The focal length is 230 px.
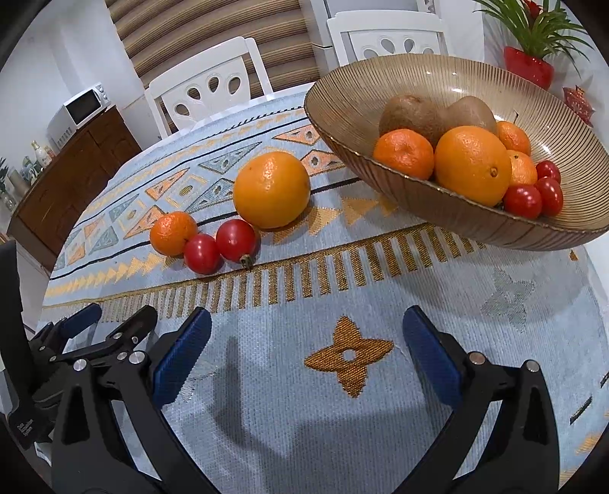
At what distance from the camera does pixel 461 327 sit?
0.326 ft

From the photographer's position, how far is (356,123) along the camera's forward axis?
0.19m

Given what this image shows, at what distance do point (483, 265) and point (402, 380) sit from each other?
0.278 feet

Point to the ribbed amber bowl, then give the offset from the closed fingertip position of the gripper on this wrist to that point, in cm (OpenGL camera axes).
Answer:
[438, 80], offset (15.7, 22.9, -6.4)

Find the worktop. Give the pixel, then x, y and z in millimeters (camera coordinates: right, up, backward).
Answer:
[381,437], at (36, -92, -79)

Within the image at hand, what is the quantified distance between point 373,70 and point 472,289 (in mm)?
234

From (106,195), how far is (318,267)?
0.47m

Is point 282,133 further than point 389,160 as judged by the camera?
Yes

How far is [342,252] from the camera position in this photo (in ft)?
0.48

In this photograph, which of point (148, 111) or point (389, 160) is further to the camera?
point (148, 111)

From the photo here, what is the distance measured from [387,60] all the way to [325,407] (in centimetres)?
31.5

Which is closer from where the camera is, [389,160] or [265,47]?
[389,160]

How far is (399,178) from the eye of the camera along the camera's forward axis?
0.08 meters

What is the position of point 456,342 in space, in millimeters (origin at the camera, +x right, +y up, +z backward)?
(59, -38, -71)

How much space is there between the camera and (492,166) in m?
0.10

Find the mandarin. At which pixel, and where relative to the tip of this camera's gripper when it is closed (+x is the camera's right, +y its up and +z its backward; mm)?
[173,233], offset (-101, 45, -31)

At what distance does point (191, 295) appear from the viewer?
0.16 meters

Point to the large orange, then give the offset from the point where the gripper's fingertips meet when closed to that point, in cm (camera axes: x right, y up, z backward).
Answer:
(271, 189), offset (-2.2, 7.0, -1.4)

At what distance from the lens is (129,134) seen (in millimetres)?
1296

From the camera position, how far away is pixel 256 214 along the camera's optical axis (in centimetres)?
15.1

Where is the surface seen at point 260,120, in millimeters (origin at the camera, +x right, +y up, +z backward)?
(-62, 176, -297)
